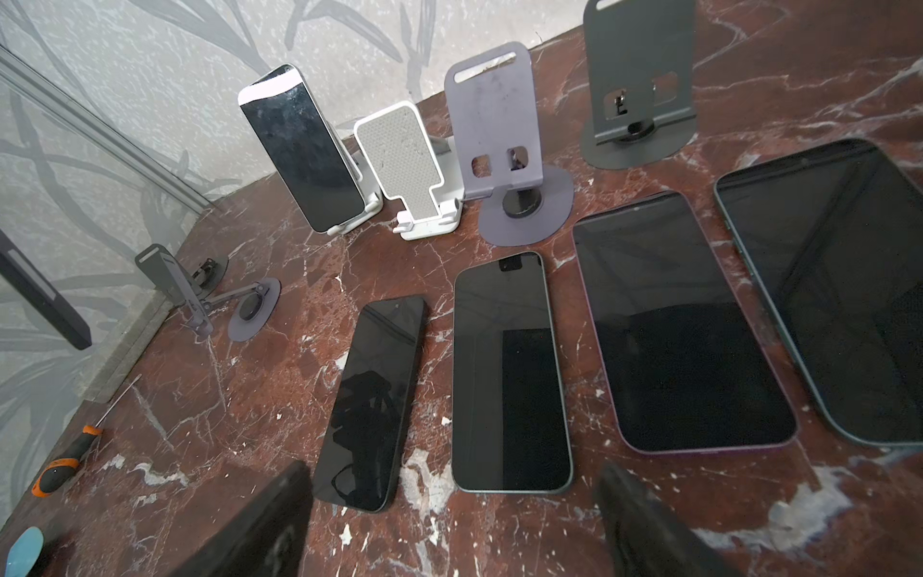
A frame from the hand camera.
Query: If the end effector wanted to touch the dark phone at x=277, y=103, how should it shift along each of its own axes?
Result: In the gripper's own frame, the offset from the fingertips to the dark phone at x=277, y=103 is 16.6 cm left, 9.8 cm up and 30.6 cm forward.
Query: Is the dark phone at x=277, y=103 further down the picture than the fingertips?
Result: No.
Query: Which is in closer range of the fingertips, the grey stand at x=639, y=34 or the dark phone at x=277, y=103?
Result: Of the grey stand at x=639, y=34 and the dark phone at x=277, y=103, the manipulator's fingertips sit nearer to the grey stand.
